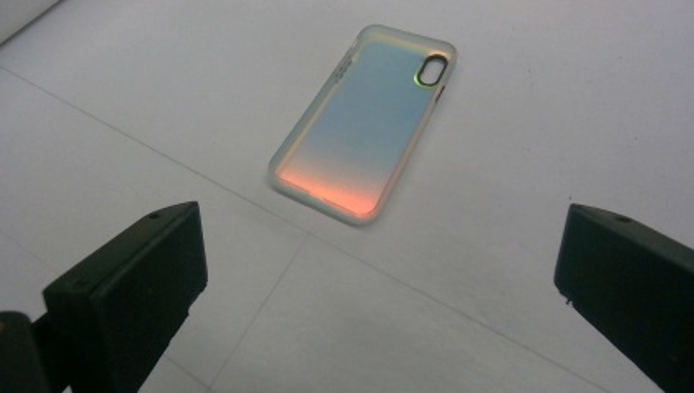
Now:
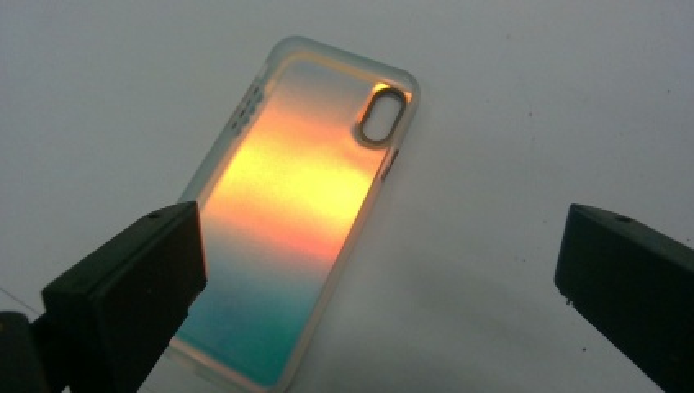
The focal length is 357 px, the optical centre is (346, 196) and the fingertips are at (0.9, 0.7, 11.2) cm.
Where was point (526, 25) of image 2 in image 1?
[525, 21]
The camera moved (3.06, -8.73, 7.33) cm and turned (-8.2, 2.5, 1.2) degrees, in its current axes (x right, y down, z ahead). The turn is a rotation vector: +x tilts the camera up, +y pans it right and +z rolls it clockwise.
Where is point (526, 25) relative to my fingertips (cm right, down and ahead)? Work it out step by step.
Match in image 1: (525, 21)
Lens distortion: small
Without the rotation = (525, 21) rotated by (8.2, -2.5, -1.2) degrees = (516, -47)
Disparity in y = -47 - 25 = -72 px
Pixels from centre = -47 - 196 = -243 px
Depth = (focal length * move down - pixels from centre * move ahead) / disparity = (357 * (-8.73) - (-243) * 7.33) / (-72) = (-3116.61 - (-1781.19)) / (-72) = -1335.42 / (-72) = 18.5 cm
Right of the camera ~ 9.4 cm
Down from the camera ~ -9.0 cm
Offset = (right, down, depth) - fingertips = (9.4, -9.0, 18.5) - (0.9, 0.7, 11.2) = (8.5, -9.7, 7.3) cm
Between the fingers? no
